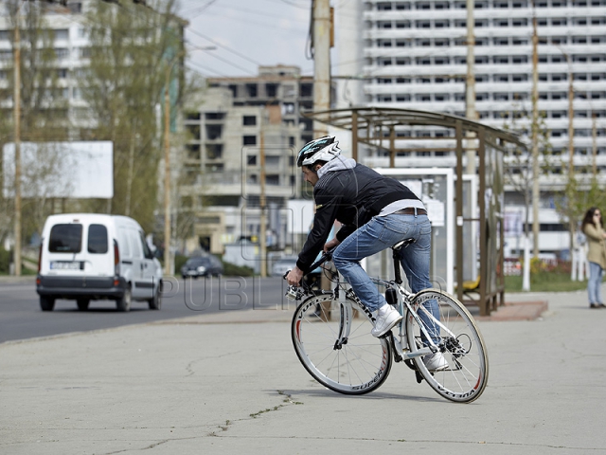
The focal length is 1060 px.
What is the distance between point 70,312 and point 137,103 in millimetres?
39530

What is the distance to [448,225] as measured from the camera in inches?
601

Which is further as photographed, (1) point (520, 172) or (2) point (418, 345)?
(1) point (520, 172)

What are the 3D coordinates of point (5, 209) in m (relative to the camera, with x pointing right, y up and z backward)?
(-14.12, 0.88, -50.21)

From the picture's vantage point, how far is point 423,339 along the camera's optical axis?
690cm

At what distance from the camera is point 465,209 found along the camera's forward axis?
1696 cm

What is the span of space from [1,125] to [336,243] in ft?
161

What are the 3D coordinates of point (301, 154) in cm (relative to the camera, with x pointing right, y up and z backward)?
(-1, 50, -717)

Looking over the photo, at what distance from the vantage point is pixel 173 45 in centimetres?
6089

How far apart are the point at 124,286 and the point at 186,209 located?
1838 inches

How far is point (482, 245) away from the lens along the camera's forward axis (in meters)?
15.0

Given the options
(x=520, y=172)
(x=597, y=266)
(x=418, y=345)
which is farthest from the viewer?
(x=520, y=172)

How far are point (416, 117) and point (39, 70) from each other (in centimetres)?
5311

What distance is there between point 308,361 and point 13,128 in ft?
156

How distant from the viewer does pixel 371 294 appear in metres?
6.95

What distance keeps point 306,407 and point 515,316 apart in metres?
9.11

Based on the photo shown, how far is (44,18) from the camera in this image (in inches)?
2548

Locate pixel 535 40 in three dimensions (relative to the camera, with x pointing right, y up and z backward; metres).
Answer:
(8.84, 7.11, -40.34)

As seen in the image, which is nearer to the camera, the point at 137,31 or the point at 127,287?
the point at 127,287

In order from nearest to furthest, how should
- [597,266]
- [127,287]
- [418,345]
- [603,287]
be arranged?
1. [418,345]
2. [597,266]
3. [127,287]
4. [603,287]

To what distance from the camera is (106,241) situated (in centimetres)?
2138

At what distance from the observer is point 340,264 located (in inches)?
275

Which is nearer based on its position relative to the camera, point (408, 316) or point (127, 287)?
point (408, 316)
